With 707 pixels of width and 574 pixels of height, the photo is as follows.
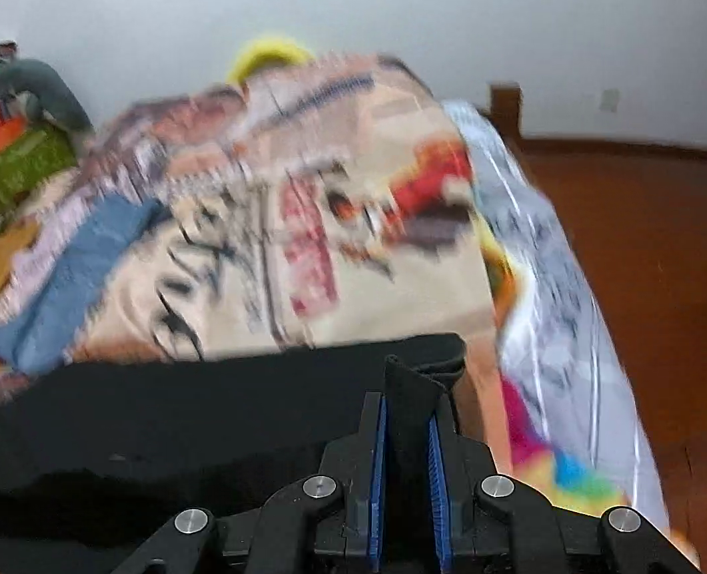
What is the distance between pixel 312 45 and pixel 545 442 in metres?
1.44

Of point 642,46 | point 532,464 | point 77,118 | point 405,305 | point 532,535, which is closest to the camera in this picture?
point 532,535

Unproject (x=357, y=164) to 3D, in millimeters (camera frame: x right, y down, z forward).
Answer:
(3, -152, 497)

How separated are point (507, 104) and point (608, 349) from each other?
0.66m

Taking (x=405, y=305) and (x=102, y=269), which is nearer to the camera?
(x=405, y=305)

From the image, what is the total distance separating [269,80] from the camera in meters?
0.67

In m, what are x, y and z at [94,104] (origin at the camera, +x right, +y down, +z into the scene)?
(-1.126, -0.783, 1.378)

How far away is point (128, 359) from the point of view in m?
0.31

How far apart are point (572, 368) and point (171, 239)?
0.41 metres

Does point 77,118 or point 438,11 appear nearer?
point 438,11

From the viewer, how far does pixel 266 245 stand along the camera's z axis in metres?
0.37

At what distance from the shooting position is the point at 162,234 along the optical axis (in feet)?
1.45

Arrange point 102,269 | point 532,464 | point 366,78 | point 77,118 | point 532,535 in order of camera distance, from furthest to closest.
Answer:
1. point 77,118
2. point 366,78
3. point 102,269
4. point 532,464
5. point 532,535

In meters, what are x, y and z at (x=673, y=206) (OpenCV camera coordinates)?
(1.184, -0.328, 1.183)

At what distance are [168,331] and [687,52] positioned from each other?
1956mm

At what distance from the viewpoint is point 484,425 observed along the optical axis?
9.47 inches

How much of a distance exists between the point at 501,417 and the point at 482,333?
7.6 centimetres

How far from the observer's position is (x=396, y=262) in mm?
367

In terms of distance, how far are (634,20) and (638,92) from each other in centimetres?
32.9

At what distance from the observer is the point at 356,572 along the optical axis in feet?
0.20

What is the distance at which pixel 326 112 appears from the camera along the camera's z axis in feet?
1.82

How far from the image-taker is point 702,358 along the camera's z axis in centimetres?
77.1

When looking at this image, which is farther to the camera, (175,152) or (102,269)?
(175,152)
